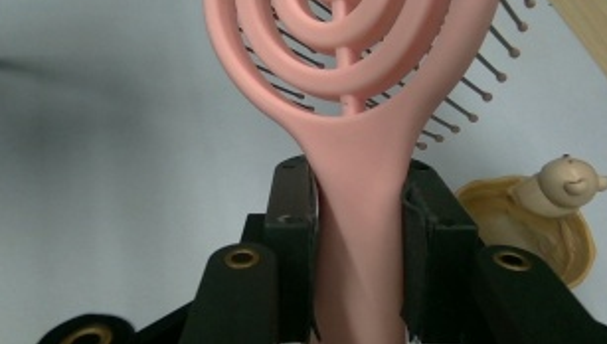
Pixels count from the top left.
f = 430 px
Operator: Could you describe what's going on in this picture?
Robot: A black two-fingered gripper is holding a pink hairbrush by its handle above a pale, plain surface. To the right sits a small yellowish dish with a cream-colored animal-like figure on its rim.
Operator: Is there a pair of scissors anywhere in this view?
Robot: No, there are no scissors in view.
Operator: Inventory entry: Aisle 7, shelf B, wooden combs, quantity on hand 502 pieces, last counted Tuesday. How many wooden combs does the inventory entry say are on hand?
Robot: The entry lists 502 pieces on hand.
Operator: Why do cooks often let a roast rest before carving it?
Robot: Resting helps the meat hold on to its juices when it is sliced.
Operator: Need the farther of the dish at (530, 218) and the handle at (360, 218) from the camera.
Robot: the dish
